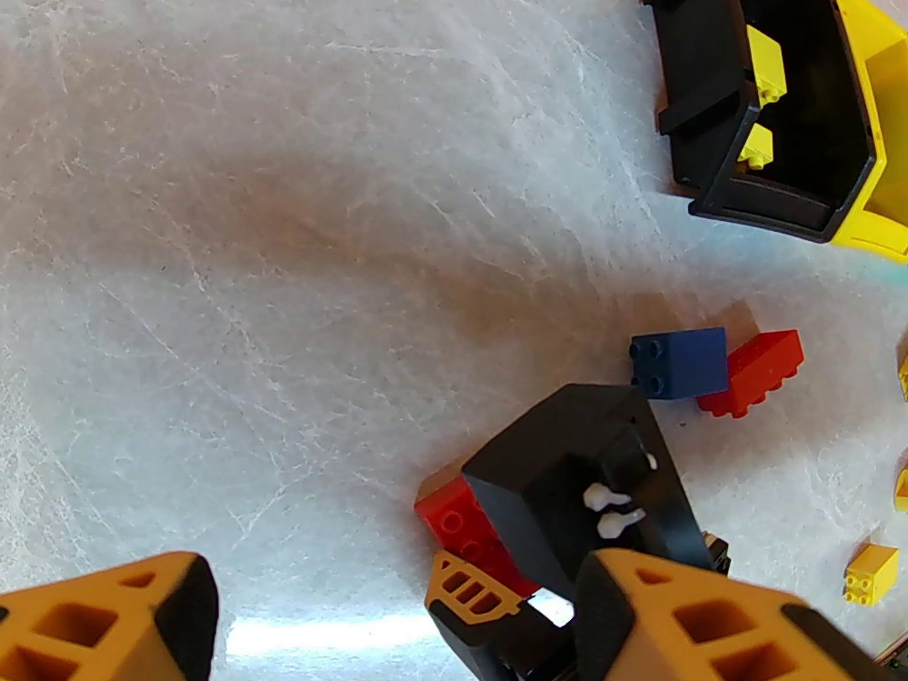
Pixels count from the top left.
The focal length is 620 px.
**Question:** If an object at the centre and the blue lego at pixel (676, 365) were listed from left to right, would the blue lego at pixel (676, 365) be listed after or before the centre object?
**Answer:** after

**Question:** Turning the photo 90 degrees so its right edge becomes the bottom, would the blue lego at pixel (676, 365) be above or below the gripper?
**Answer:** below

